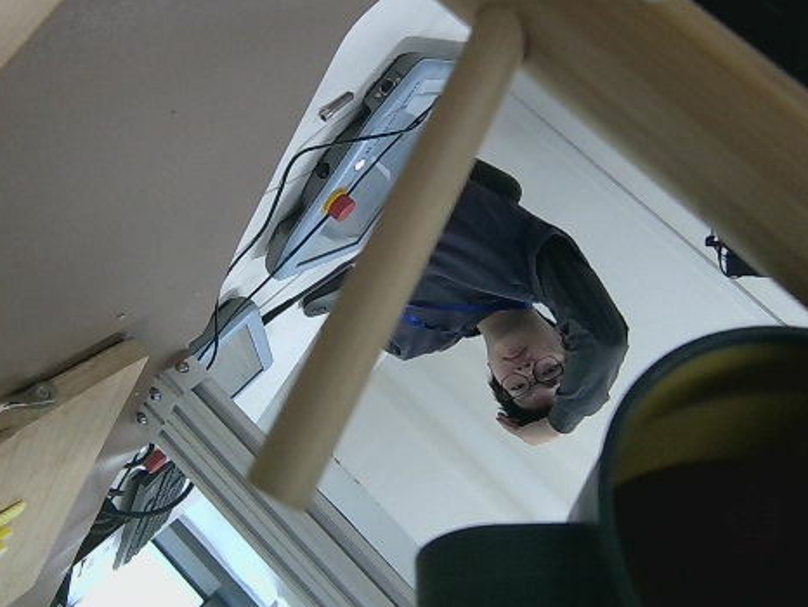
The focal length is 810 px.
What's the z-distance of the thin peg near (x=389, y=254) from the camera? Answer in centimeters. 11.7 centimeters.
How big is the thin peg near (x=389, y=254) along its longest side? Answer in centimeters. 7.9 centimeters.
